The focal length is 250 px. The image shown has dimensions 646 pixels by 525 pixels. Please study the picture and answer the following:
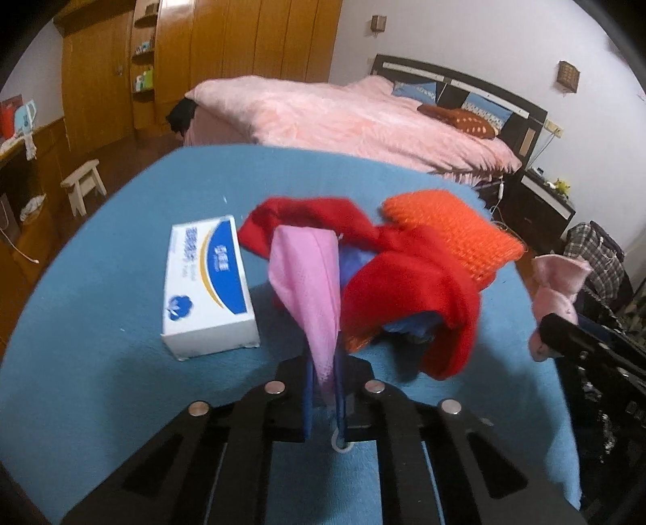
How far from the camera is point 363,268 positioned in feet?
0.404

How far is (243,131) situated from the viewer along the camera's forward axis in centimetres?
56.4

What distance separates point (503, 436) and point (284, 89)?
1453 millimetres

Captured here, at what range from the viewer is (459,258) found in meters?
0.182

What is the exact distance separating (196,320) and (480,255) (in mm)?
211

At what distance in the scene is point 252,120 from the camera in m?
0.517

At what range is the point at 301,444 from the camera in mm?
112

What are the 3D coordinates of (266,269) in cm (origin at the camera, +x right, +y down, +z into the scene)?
(-4.6, -0.4, 19.7)

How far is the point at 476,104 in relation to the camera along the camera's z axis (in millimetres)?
1372

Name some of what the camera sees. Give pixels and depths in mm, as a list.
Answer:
- blue cloth (121,226): 210 mm
- pink mask (307,291): 113 mm

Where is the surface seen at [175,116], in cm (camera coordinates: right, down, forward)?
(-96.9, -104.2, 115.9)

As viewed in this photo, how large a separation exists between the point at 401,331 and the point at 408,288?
29 millimetres

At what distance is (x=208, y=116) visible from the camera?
0.856 m

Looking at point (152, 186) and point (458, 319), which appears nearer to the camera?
point (458, 319)

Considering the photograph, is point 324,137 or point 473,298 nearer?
point 473,298

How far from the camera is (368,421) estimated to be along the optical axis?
6.5cm

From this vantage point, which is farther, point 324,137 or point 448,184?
point 324,137

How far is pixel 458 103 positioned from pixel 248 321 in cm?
237.9
